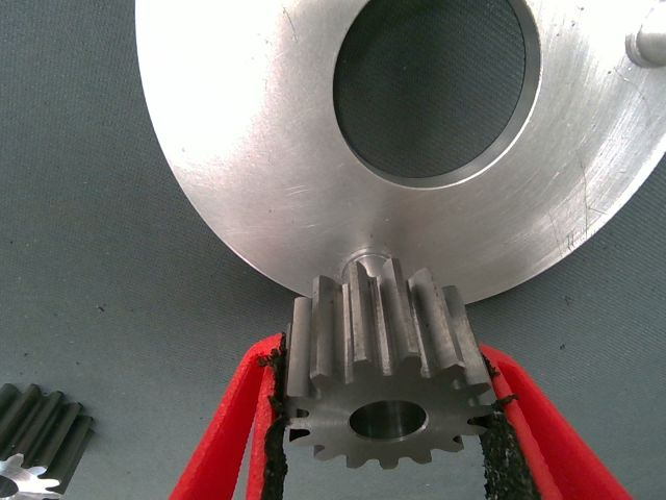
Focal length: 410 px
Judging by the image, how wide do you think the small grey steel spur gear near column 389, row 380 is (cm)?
3.7cm

